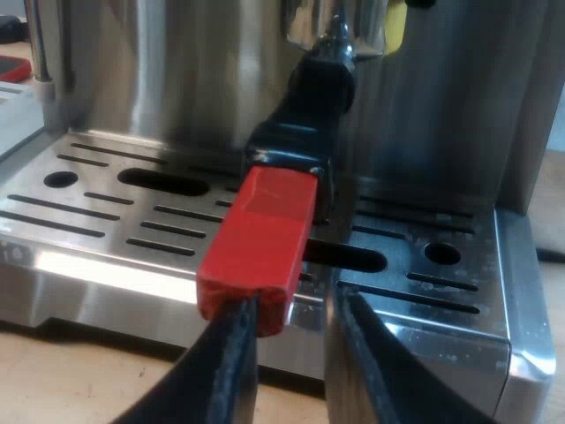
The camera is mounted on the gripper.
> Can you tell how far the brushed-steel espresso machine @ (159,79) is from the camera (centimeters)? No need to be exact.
About 34 centimeters
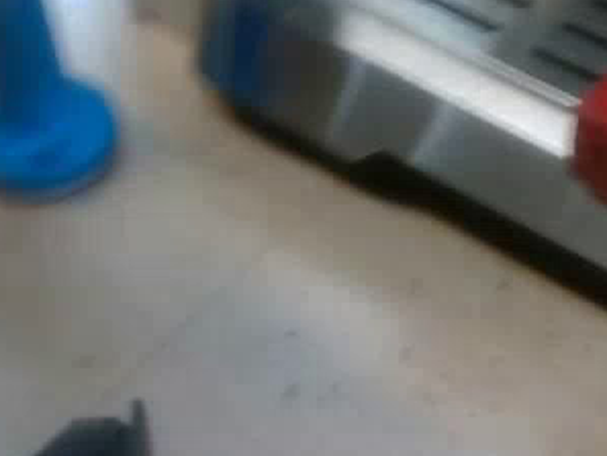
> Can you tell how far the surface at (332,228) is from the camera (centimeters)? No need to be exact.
About 39 centimeters
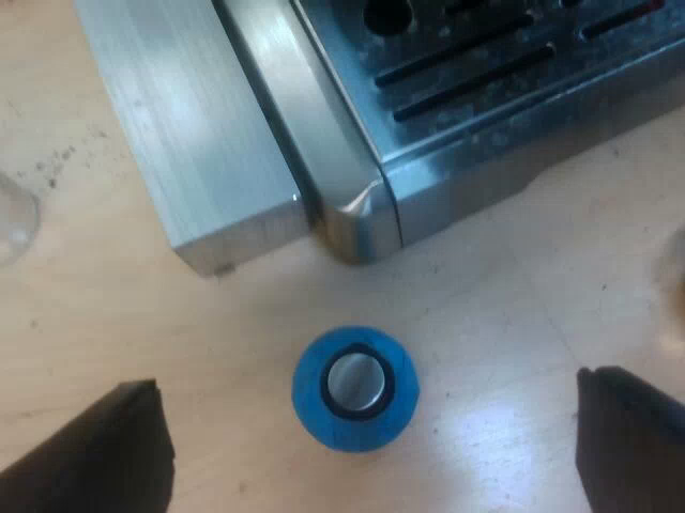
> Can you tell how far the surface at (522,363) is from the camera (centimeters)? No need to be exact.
About 27 centimeters
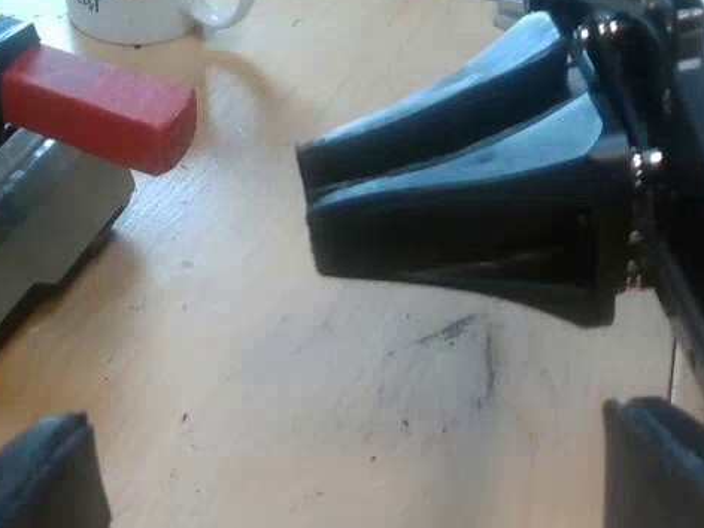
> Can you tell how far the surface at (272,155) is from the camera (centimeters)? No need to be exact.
About 47 centimeters
